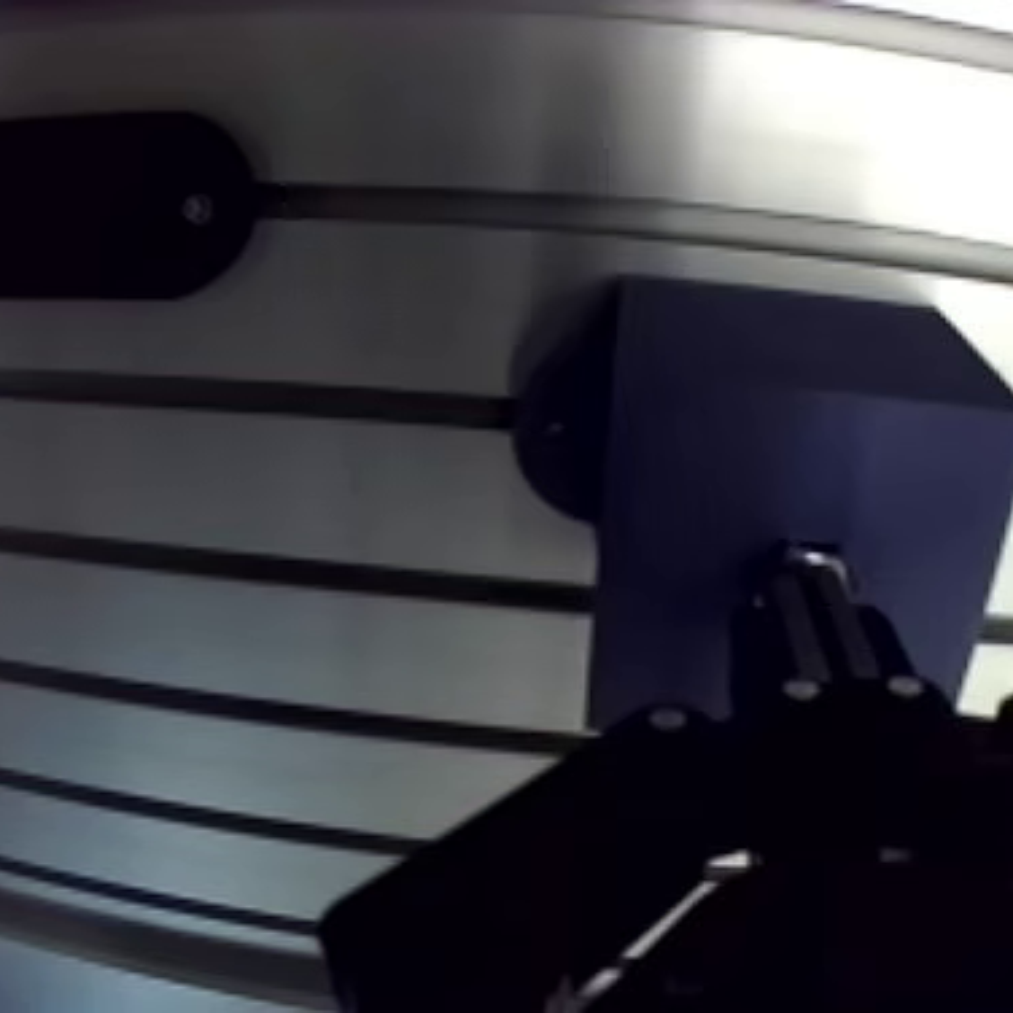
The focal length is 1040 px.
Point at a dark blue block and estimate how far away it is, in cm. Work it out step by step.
Location: (814, 424)
Opposite edges: (603, 503), (1009, 512)
Span in the image = sqrt((1009 - 603)^2 + (512 - 503)^2) = 406 px
True span ≈ 7.3 cm
Distance = focal length * true span / span in the image = 1040 * 7.3 / 406 = 18.7 cm
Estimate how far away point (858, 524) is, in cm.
17.9
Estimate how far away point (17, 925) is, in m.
0.341
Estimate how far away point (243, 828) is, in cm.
31.9
